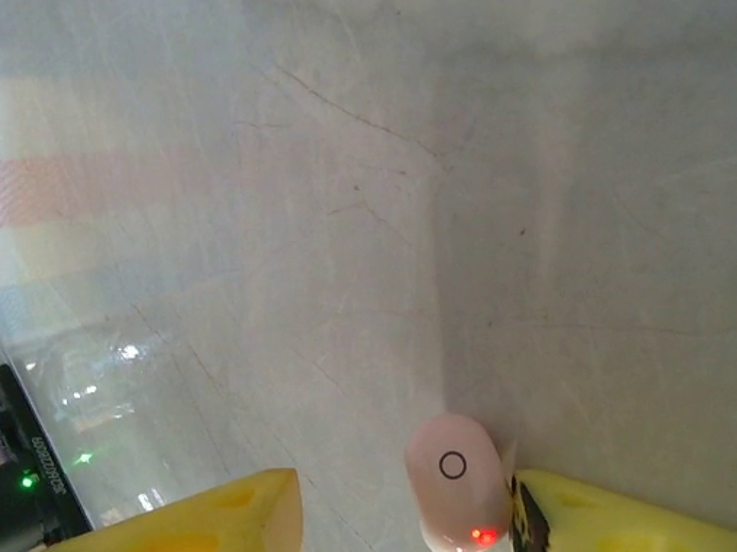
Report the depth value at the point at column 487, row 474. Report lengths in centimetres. 8.8
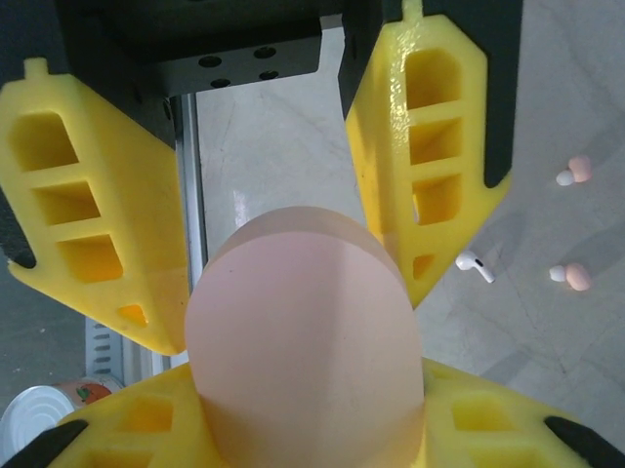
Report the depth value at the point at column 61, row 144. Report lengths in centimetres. 7.2
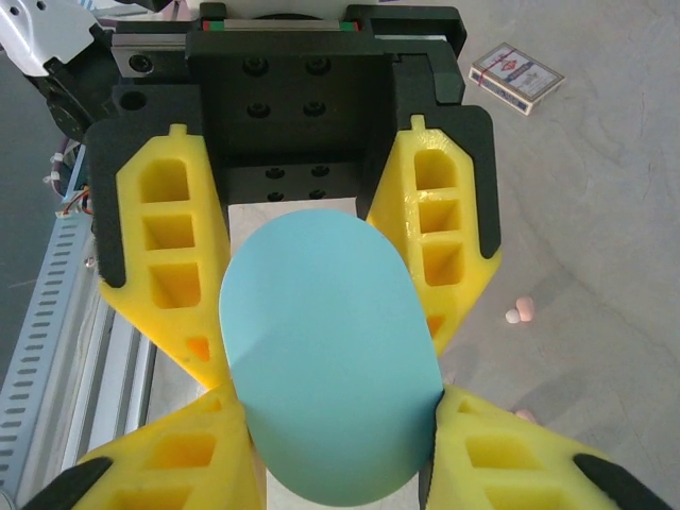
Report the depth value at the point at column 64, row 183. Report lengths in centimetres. 47.5
